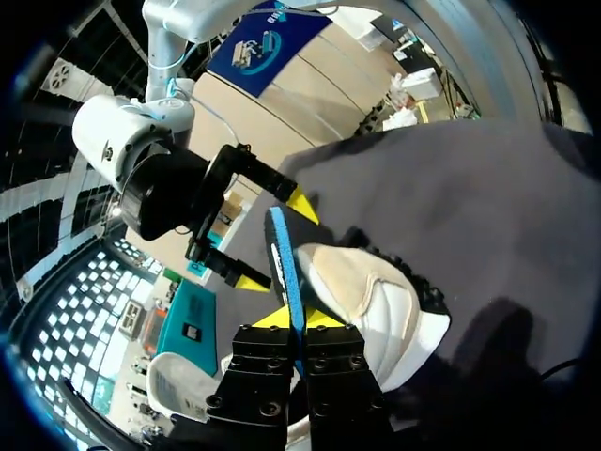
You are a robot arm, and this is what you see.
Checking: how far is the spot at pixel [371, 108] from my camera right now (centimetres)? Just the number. 209.4
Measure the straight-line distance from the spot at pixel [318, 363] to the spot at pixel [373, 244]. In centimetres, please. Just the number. 18.3
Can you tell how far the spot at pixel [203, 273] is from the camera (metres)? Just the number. 1.529
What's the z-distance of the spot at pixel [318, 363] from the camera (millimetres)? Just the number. 63
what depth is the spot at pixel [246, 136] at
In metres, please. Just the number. 1.807
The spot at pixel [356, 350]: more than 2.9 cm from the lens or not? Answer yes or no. yes
